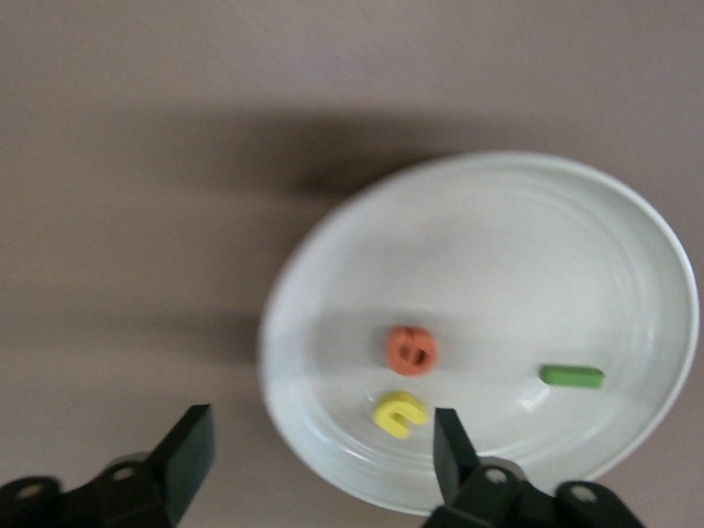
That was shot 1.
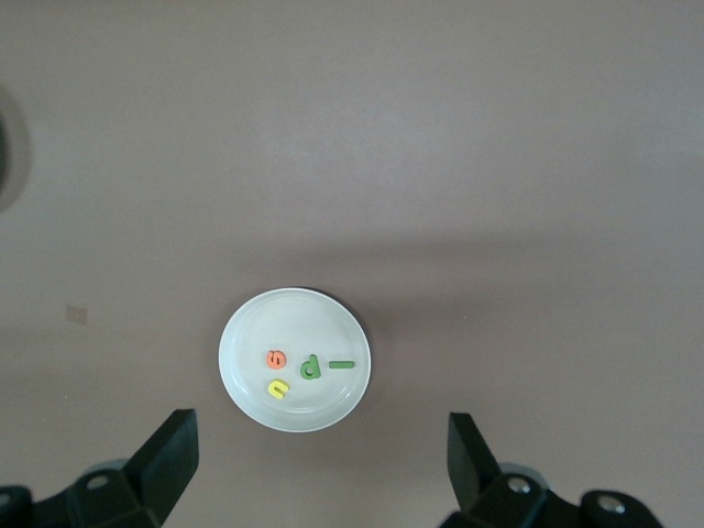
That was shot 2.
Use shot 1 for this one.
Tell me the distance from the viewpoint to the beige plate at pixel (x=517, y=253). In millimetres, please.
197 millimeters.
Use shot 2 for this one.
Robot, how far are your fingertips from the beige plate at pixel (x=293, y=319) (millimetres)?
406 millimeters.
